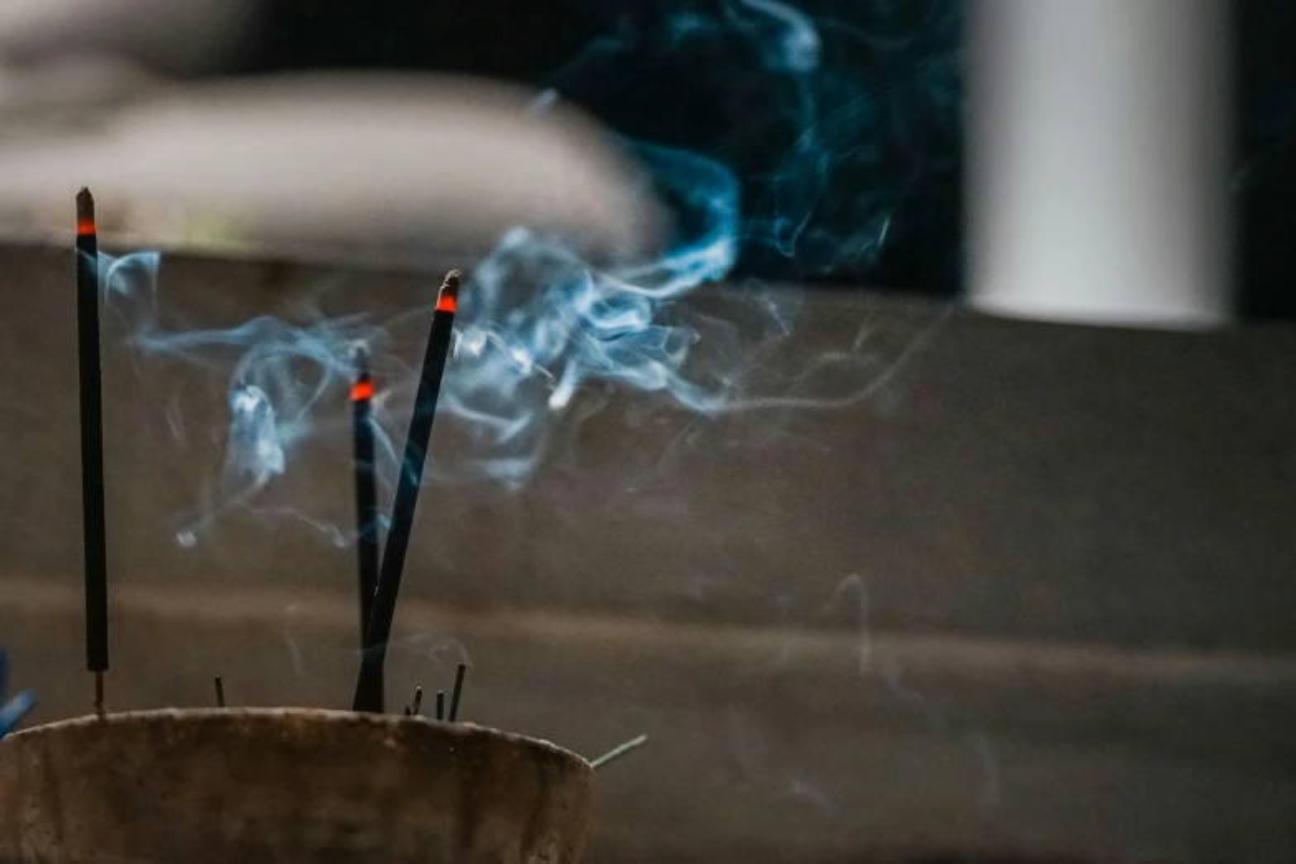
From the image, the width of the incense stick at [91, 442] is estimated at 0.004 m.
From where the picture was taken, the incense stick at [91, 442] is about 0.513 m away.
